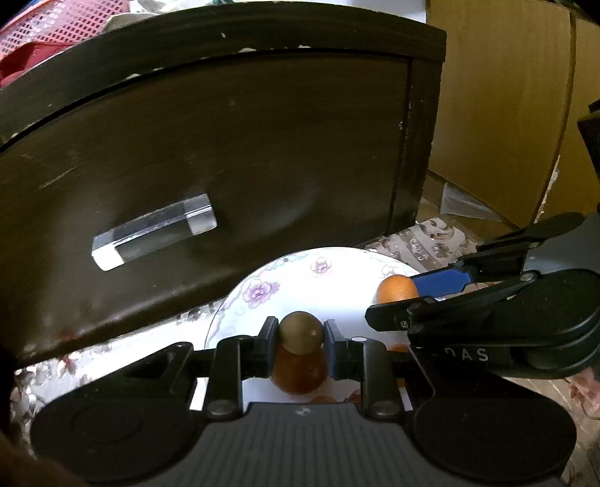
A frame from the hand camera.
**Give the depth of the white flowered bowl located at (258, 292) relative to the camera.
a. 9 inches
b. 13 inches
c. 6 inches**
a

**Which object lies further away from the lens, the dark red fruit located at (299, 369) or the point at (538, 320)?
a. the dark red fruit located at (299, 369)
b. the point at (538, 320)**
a

**Is the small olive-brown fruit located at (300, 332) in front of the cardboard box located at (502, 112), as seen from the camera?
a. No
b. Yes**
b

**What's the range from the camera to the point at (292, 265)?
a. 15 inches
b. 9 inches**
b

**Can you tell how far the point at (375, 140) is from the camera?
a. 9 inches
b. 5 inches**
a

